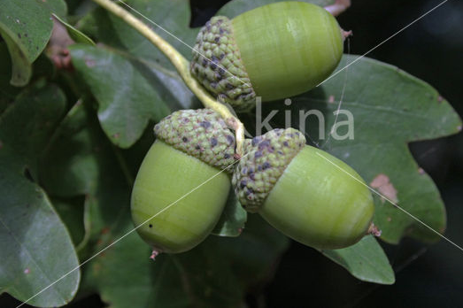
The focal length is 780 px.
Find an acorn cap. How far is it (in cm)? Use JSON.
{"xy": [222, 65], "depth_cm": 13.1}
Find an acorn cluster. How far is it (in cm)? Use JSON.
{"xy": [267, 157], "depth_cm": 12.4}
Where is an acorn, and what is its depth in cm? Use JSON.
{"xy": [267, 53], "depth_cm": 12.8}
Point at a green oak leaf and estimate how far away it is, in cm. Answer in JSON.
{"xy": [376, 141], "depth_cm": 15.2}
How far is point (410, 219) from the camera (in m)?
0.15
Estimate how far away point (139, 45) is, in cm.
15.3
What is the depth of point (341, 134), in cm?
15.1
